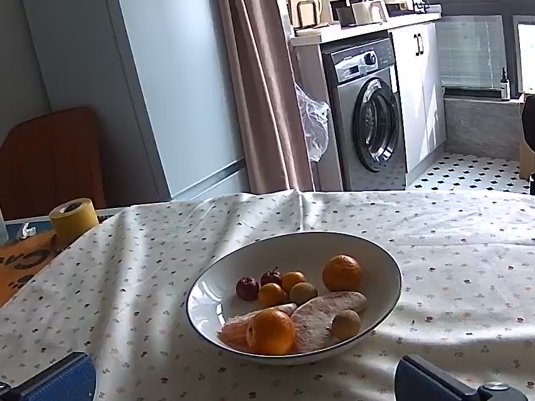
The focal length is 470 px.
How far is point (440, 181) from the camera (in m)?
2.371
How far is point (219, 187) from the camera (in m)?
1.425
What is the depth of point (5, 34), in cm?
130.0
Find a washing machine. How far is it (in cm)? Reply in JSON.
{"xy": [360, 72], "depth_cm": 186.4}
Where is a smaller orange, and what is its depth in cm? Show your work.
Position in the image: (269, 330)
Edges: (247, 331), (294, 331)
Size in the image = 294 − 247 = 47 px
Actual size ≈ 3.9 cm
Depth = focal length × actual size ÷ size in the image = 470 × 3.9 ÷ 47 = 39.0 cm
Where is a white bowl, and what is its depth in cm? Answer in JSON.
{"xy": [214, 302], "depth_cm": 47.3}
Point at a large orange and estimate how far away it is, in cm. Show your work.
Position in the image: (342, 274)
Edges: (322, 273), (361, 273)
Size in the image = 361 − 322 = 39 px
Actual size ≈ 3.9 cm
Depth = focal length × actual size ÷ size in the image = 470 × 3.9 ÷ 39 = 47.0 cm
